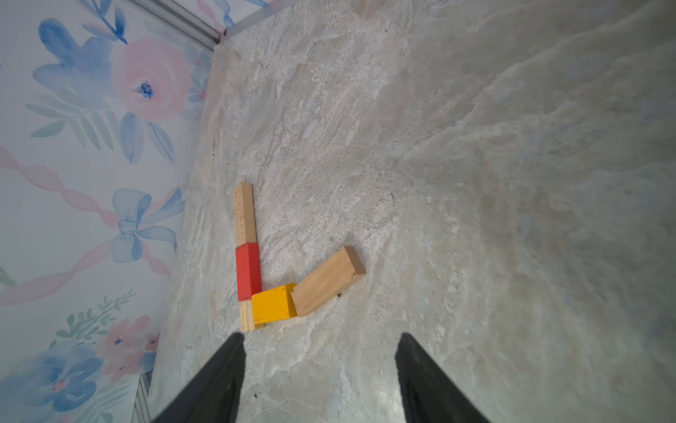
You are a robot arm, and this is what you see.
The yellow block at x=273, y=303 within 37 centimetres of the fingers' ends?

Yes.

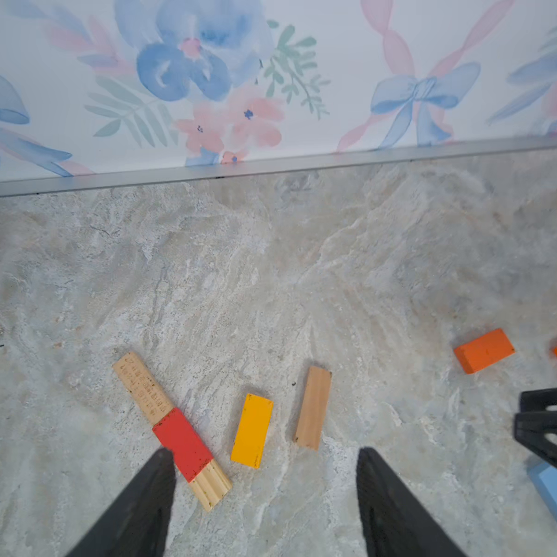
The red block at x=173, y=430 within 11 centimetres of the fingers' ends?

No.

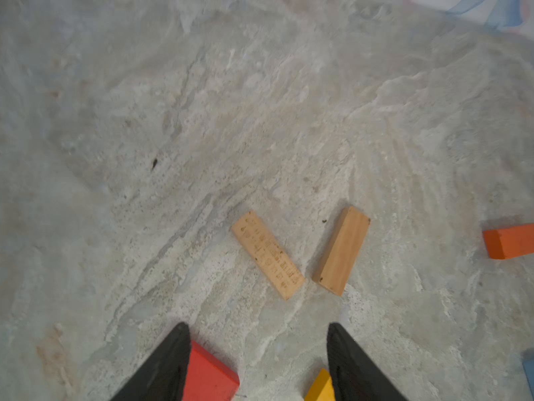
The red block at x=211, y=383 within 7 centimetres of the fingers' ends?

No.

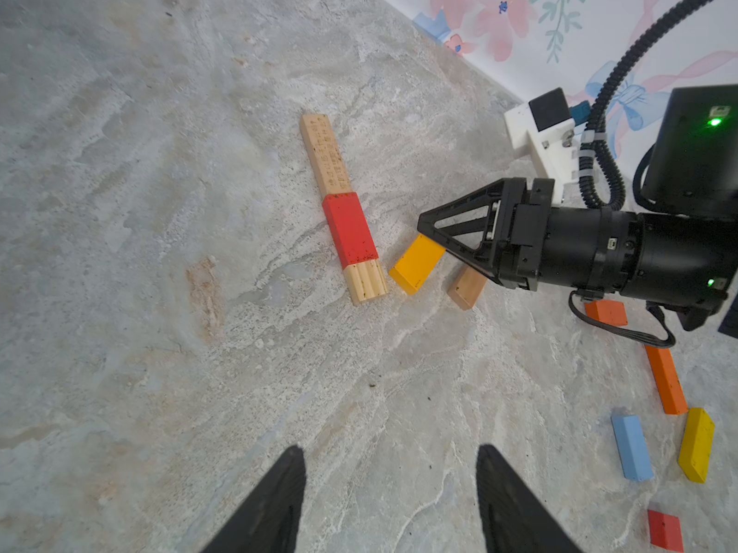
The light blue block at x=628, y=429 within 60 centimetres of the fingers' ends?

Yes.

